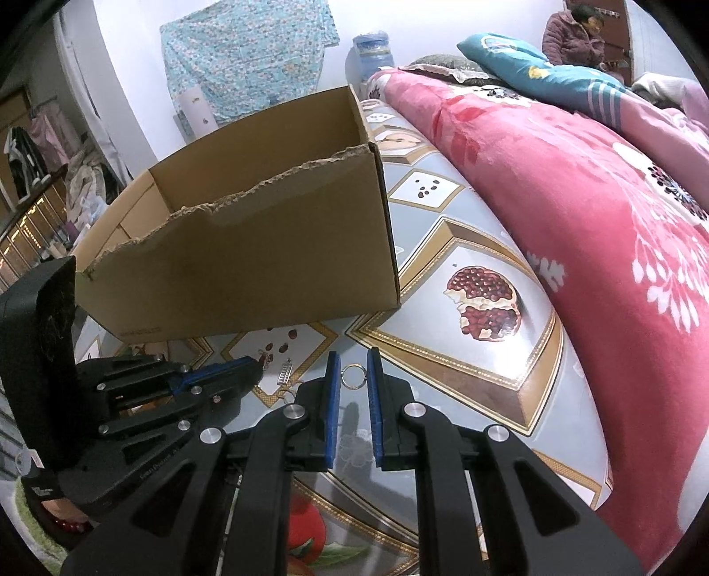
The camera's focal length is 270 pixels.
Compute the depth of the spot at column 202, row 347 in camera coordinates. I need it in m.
Its depth is about 0.203 meters.
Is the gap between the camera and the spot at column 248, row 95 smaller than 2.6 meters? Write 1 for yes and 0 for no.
1
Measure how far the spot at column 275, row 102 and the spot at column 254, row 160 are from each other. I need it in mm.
Just about 1966 millimeters.
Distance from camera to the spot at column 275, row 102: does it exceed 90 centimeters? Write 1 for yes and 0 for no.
1
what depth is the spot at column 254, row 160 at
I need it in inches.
I'd estimate 11.8 inches.
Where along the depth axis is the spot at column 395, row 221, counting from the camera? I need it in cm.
24.4 centimeters, roughly.
